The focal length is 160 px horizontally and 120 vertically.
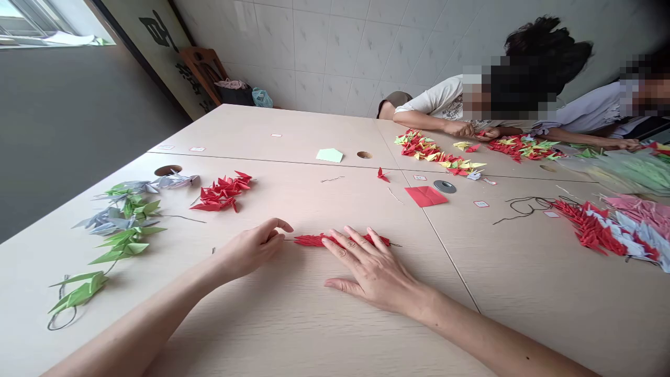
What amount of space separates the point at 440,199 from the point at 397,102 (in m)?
0.741

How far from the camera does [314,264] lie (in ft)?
0.899

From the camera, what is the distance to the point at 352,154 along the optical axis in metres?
0.556

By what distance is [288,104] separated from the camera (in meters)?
1.772

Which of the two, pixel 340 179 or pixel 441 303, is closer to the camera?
pixel 441 303

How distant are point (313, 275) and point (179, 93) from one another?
5.671 ft

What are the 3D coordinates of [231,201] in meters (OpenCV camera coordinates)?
(-0.200, 0.033, 0.336)

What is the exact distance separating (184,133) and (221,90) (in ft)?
3.974

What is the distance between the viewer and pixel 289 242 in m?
0.294

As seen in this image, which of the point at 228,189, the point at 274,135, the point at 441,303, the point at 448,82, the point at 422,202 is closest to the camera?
the point at 441,303

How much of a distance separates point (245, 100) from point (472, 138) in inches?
66.55

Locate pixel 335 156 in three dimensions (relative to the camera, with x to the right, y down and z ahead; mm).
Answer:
(18, -136, 515)

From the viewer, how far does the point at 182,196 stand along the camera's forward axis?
1.179 feet

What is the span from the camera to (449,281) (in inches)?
10.88

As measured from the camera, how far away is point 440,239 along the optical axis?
1.112 feet

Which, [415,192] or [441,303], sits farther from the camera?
[415,192]

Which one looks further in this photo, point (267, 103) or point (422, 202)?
point (267, 103)

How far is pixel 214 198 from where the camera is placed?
337mm

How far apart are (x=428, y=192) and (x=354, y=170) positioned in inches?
8.41

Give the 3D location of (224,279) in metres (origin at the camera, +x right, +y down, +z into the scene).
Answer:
(-0.119, 0.135, 0.187)

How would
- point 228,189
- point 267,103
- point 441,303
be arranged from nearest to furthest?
point 441,303, point 228,189, point 267,103

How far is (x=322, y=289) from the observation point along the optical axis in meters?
0.247

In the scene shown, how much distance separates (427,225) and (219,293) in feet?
1.307
